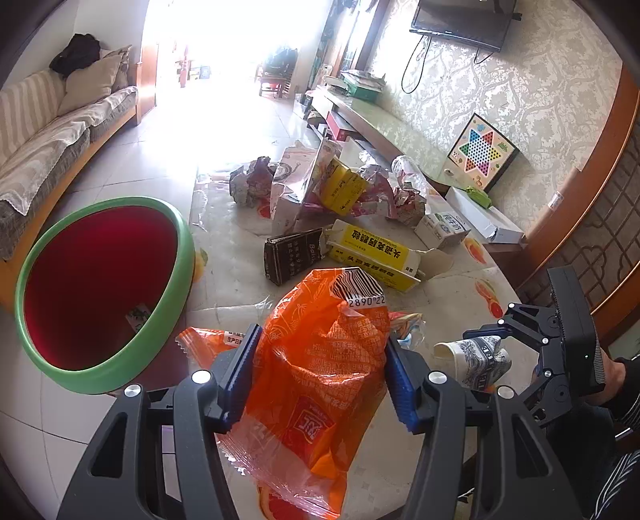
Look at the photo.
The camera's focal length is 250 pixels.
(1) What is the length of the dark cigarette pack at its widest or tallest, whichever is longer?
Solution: about 6.2 cm
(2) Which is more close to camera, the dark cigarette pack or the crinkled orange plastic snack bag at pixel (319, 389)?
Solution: the crinkled orange plastic snack bag
